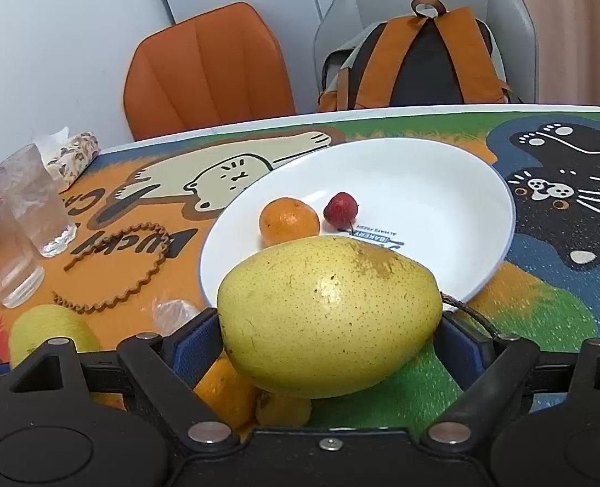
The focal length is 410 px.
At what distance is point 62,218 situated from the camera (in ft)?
1.437

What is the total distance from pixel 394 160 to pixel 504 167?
0.324 ft

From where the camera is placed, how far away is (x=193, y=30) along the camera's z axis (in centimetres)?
103.7

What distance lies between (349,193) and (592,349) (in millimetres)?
231

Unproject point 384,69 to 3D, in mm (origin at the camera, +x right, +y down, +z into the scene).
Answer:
(146, -306, 662)

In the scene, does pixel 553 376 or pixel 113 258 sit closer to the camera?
pixel 553 376

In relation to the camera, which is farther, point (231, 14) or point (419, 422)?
point (231, 14)

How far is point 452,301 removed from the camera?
0.596ft

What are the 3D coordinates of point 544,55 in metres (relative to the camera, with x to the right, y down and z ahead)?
(0.857, -0.659, 1.143)

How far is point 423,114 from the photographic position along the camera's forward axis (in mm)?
431

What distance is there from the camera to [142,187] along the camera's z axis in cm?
50.8

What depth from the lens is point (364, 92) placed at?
67.1 centimetres

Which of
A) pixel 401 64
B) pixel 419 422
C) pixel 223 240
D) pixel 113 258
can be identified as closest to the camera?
pixel 419 422

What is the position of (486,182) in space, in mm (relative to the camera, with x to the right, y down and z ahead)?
(121, -39, 246)

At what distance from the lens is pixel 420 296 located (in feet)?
0.402

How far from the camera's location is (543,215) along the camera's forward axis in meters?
0.256

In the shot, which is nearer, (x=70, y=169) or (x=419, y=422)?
(x=419, y=422)

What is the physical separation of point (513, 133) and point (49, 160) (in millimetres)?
698

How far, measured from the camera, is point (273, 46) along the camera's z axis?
955mm

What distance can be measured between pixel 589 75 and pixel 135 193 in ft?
4.932

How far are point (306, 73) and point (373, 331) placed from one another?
1.088 metres

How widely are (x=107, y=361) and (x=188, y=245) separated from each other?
0.928 feet

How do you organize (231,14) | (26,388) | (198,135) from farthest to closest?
(231,14) > (198,135) > (26,388)
